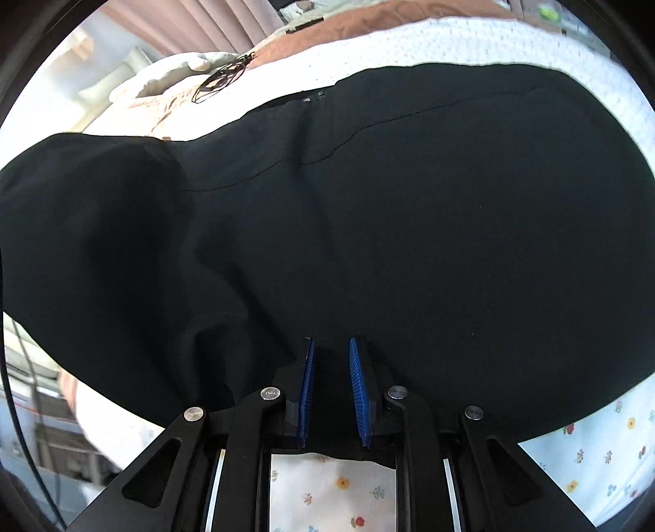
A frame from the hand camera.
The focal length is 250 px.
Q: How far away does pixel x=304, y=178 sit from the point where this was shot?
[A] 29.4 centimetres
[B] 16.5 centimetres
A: B
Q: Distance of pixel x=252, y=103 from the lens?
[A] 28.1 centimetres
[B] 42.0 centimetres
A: B
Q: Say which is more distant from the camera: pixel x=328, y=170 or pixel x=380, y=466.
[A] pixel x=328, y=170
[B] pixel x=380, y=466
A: A
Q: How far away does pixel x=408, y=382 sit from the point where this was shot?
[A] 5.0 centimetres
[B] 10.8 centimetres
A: B
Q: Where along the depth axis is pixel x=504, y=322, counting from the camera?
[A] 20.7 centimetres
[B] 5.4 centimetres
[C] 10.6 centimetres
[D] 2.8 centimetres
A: C
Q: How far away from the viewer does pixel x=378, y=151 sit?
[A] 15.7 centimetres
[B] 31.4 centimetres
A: A
